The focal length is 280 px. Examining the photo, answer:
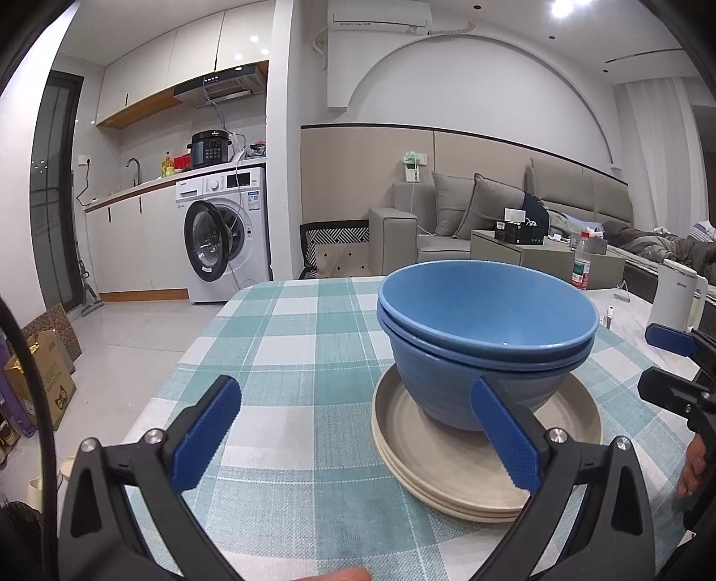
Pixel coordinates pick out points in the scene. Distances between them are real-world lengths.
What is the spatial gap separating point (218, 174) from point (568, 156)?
10.280 feet

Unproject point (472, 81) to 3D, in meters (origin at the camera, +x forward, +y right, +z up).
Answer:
(1.692, 1.031, 1.898)

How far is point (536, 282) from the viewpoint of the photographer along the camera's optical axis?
0.21 meters

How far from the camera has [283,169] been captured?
143.6 centimetres

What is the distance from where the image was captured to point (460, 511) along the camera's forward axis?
109 mm

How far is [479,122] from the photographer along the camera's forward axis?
5.995 feet

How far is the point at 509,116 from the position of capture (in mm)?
1796

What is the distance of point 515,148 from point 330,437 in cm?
263.8

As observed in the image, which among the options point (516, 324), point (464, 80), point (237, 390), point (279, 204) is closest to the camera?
point (237, 390)

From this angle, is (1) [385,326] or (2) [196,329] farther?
(2) [196,329]

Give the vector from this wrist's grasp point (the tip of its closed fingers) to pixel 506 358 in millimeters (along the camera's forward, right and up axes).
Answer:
(-17, 72, 5)

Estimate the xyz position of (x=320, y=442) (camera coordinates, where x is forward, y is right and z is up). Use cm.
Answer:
(20.1, -2.9, -12.0)

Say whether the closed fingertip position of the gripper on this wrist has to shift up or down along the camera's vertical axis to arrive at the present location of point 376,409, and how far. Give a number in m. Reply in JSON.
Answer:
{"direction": "down", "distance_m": 0.046}

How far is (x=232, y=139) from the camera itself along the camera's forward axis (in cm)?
153.6

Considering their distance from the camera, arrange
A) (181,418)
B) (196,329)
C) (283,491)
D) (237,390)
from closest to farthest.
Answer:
(181,418) → (237,390) → (283,491) → (196,329)

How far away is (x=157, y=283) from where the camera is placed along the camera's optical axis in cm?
167.3

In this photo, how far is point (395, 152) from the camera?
190.1cm

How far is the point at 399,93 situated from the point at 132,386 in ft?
8.46

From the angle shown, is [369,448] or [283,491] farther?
[369,448]

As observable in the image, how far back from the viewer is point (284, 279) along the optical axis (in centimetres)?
168.2

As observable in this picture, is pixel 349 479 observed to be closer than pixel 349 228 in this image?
Yes

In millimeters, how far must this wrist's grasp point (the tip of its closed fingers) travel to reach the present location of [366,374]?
171

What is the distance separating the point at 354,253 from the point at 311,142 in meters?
0.96

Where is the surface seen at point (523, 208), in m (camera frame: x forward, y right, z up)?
(1.530, 1.128, 0.596)

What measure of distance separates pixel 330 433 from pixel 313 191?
2042 mm

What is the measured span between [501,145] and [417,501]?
8.429ft

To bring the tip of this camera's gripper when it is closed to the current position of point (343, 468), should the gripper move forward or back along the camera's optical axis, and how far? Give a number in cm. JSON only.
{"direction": "forward", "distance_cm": 4.6}
